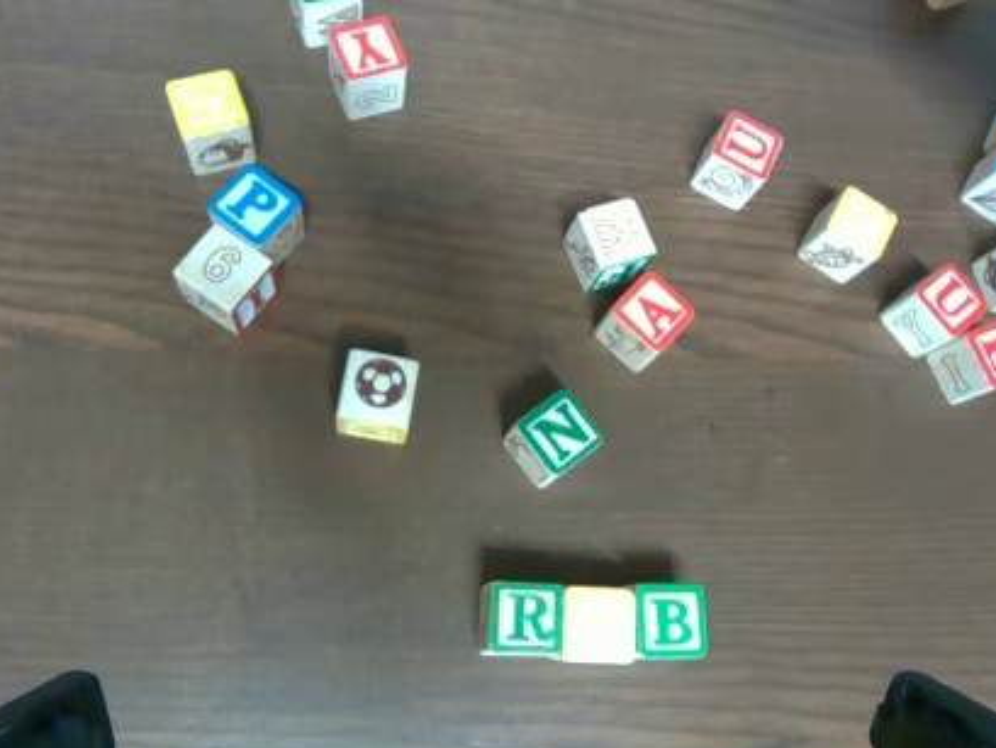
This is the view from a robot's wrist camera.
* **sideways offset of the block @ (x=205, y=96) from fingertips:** Left: 12.3 cm.
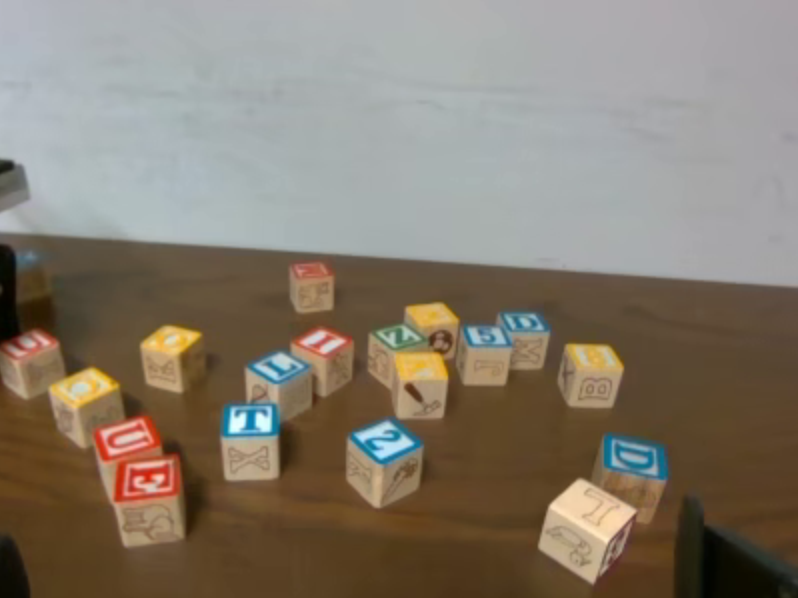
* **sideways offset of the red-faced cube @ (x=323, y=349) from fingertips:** Left: 1.7 cm.
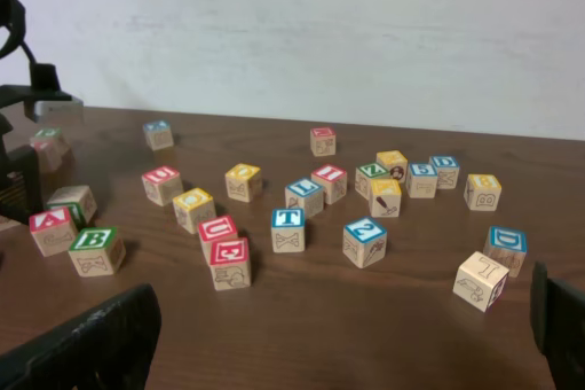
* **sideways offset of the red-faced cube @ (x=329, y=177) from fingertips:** Left: 1.7 cm.
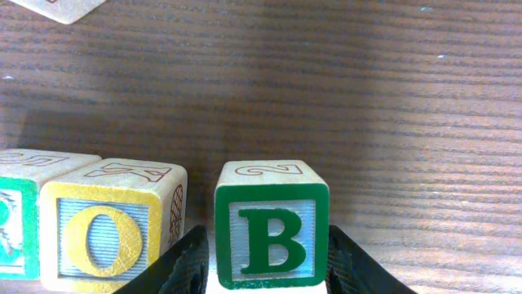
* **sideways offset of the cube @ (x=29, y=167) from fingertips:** Left: 6.5 cm.
